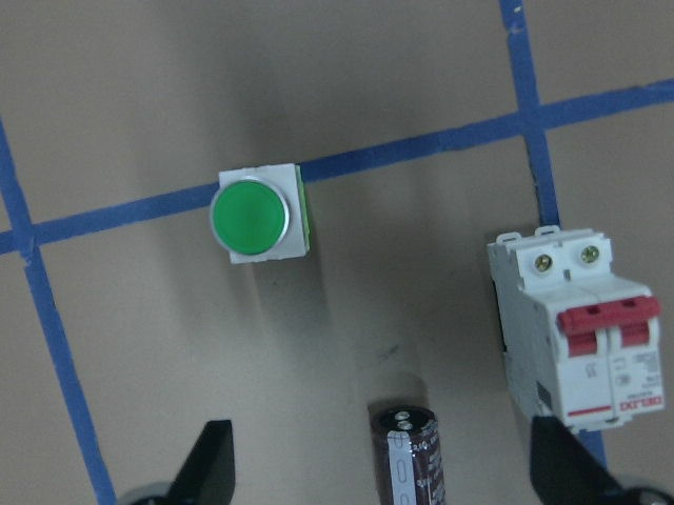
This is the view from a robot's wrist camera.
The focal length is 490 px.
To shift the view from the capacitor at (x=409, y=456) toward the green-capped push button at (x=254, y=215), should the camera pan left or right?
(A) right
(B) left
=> (B) left
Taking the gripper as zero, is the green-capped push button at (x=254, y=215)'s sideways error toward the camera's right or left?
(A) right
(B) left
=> (B) left
